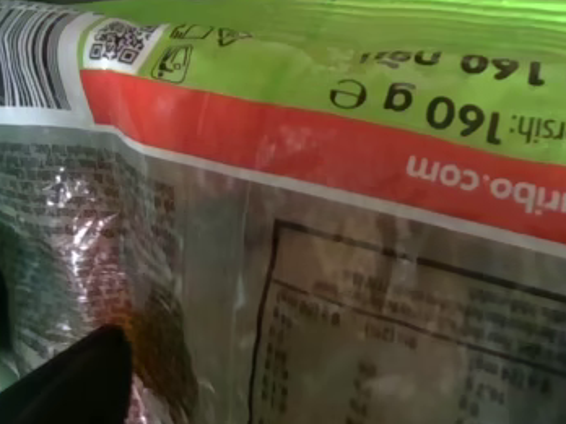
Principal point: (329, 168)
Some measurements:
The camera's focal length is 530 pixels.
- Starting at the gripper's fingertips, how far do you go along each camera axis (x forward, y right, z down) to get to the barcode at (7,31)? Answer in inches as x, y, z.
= [-0.3, -2.1, -2.2]
